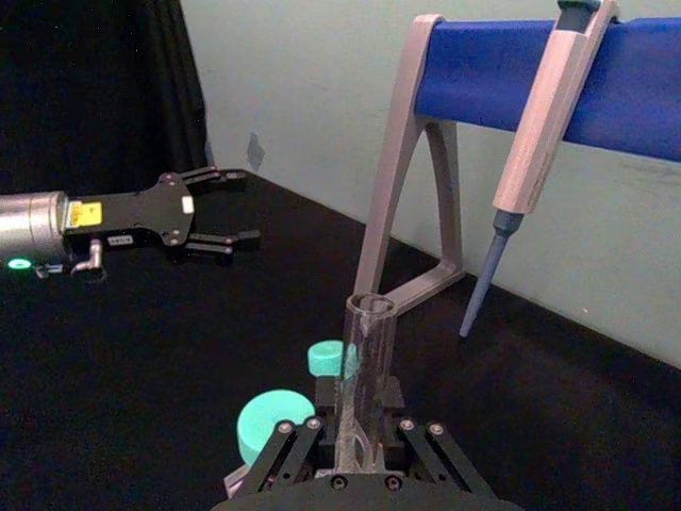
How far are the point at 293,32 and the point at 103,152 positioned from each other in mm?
522

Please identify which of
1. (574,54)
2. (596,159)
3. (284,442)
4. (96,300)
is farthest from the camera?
(96,300)

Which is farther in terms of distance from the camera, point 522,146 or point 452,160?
point 452,160

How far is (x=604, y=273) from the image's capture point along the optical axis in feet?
1.267

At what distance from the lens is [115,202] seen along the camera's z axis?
0.344 m

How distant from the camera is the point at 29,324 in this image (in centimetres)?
42.7

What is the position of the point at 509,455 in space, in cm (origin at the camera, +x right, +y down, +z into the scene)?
(12.1, 14.1, 29.4)

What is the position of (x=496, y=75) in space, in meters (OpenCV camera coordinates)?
(0.107, -0.122, 0.282)

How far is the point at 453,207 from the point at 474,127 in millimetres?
90

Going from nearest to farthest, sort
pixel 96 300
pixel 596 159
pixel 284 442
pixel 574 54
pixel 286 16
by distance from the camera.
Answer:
pixel 284 442, pixel 574 54, pixel 596 159, pixel 96 300, pixel 286 16

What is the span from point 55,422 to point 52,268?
12.7cm

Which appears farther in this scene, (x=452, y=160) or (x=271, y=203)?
(x=271, y=203)

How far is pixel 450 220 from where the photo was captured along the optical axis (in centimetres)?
44.4

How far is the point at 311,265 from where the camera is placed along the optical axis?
0.528 m

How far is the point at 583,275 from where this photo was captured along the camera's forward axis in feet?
1.319

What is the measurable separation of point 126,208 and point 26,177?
0.641 m

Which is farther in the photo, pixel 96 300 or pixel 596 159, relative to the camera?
pixel 96 300

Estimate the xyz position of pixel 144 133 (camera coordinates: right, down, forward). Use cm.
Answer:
(-42.9, -27.1, 92.3)

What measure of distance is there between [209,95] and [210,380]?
27.52 inches

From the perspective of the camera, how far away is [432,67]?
1.047ft

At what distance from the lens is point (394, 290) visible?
47.9cm

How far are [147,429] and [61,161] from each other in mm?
736

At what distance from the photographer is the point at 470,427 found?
1.035ft
